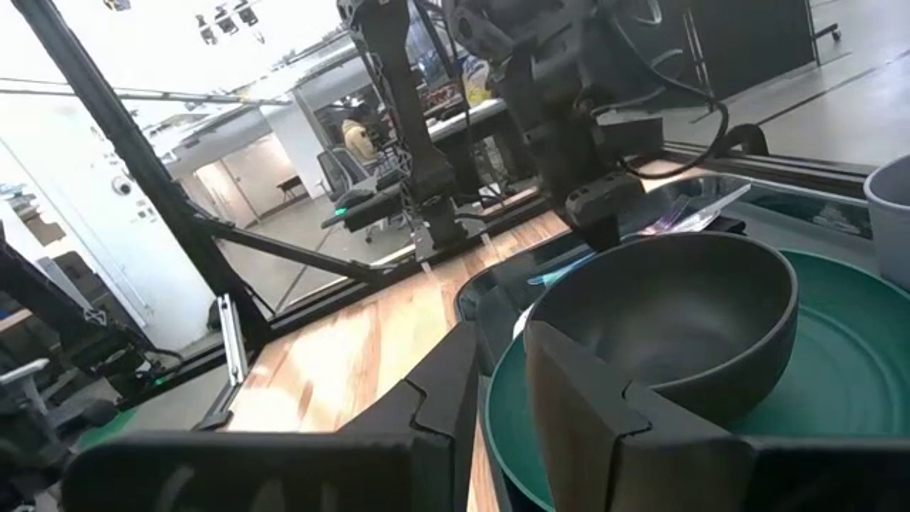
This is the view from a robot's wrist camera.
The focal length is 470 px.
Operator: Camera-to-dark bowl at (677,305) range, in mm? Roughly is fine. Tell me briefly.
Robot: It's about 324 millimetres away.
Operator: Tell me the sideways offset of the dark bowl at (677,305) relative to the end effector. Give it in mm. Roughly is fine. Tell me briefly.
Robot: Looks like 144 millimetres to the right.
